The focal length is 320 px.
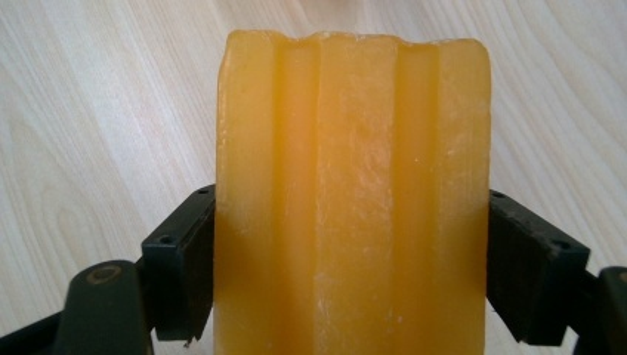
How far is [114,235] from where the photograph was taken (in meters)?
0.166

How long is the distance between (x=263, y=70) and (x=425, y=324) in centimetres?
7.1

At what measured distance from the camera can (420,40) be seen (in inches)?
6.86

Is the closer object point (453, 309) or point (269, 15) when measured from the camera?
point (453, 309)

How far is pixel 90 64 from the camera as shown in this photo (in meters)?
0.167

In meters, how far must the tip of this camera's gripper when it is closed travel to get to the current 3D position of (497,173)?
0.112

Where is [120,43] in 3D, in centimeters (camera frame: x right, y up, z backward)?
(-10.1, 7.0, -16.8)

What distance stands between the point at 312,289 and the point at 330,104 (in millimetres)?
43

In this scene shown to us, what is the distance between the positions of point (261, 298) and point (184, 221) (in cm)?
2.5

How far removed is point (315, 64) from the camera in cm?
7.6

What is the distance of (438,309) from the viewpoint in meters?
0.075

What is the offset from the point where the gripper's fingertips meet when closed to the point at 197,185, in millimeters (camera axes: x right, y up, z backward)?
(-69, 2, -56)

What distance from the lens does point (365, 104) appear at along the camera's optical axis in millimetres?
75

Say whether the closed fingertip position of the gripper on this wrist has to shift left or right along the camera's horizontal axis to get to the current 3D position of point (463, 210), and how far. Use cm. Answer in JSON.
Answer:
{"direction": "right", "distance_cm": 2.7}

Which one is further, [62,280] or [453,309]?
[62,280]

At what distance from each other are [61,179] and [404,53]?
17.9 cm

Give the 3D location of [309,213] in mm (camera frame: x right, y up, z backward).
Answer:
(-1, -9, -75)

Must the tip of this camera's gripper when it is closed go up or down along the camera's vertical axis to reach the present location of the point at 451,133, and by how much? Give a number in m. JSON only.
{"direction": "up", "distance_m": 0.017}

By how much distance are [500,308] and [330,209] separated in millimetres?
48

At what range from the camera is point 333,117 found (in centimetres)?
7.5

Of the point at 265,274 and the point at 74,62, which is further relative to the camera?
the point at 74,62

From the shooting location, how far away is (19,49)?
6.52 inches

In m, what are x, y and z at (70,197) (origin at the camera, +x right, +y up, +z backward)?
(-0.126, -0.011, -0.165)

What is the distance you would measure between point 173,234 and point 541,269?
2.96 inches

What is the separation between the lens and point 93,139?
0.166 meters
